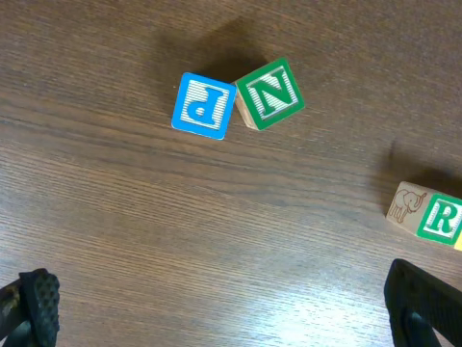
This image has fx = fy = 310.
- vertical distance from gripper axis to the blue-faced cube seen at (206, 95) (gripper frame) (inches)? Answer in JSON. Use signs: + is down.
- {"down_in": -1.4}
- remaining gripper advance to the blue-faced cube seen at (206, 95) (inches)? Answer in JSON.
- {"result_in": 3.9}
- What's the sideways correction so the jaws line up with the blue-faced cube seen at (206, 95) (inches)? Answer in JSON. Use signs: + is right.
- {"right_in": -0.1}
